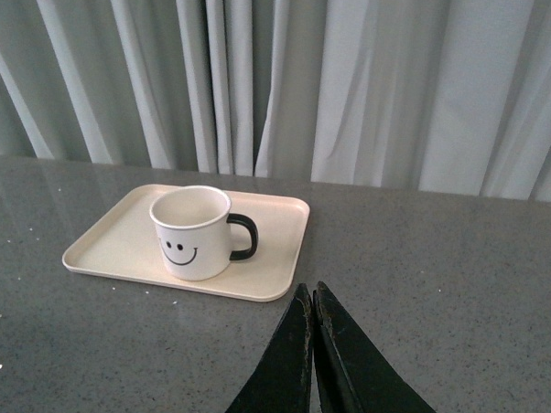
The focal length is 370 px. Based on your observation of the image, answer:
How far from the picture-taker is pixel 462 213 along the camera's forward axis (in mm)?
577

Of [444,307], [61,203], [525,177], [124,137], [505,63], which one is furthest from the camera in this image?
[124,137]

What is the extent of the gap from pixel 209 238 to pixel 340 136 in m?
0.304

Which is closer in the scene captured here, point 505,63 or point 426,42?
point 505,63

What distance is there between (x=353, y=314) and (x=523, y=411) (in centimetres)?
16.9

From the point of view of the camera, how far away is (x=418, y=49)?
1.708 feet

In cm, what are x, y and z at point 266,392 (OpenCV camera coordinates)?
(-0.1, 3.2, 6.1)

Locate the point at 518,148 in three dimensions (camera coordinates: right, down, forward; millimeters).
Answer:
(369, -88, 544)

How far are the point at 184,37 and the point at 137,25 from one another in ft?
0.277

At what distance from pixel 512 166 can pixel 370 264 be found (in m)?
0.300

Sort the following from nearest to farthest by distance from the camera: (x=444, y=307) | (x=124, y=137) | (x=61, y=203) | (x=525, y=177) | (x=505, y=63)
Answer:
(x=444, y=307), (x=505, y=63), (x=525, y=177), (x=61, y=203), (x=124, y=137)

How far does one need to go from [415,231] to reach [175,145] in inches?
18.53

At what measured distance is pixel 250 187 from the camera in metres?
0.662

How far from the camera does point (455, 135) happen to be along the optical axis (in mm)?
558

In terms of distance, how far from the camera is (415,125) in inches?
23.20

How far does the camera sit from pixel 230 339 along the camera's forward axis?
0.376 meters

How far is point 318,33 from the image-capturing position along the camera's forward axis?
1.764 ft

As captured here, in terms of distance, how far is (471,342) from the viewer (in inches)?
14.39

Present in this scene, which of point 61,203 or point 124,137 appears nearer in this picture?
point 61,203

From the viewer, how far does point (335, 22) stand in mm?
498

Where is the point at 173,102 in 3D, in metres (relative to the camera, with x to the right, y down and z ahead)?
(-0.186, -0.190, 0.670)

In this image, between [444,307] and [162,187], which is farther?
[162,187]

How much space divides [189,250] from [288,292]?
0.127 meters
